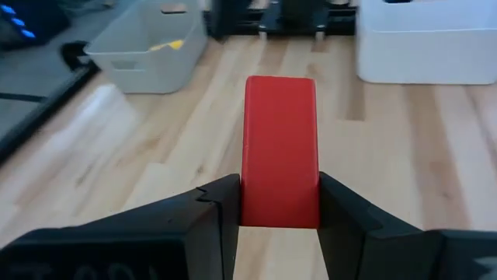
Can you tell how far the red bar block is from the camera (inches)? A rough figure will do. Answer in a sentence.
The range from the camera to the red bar block is 4 inches.

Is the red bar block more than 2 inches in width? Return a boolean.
false

